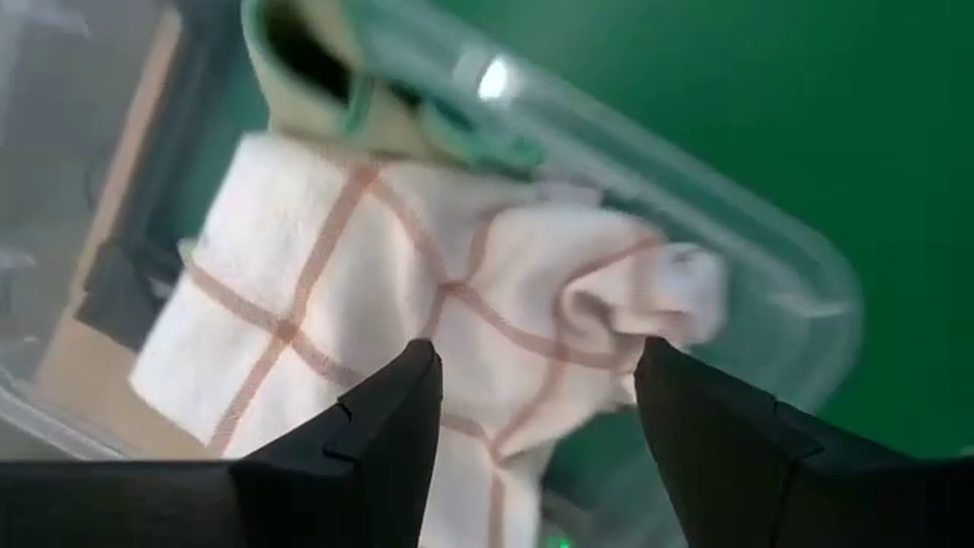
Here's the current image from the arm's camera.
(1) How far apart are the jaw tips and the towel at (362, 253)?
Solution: 8.9 cm
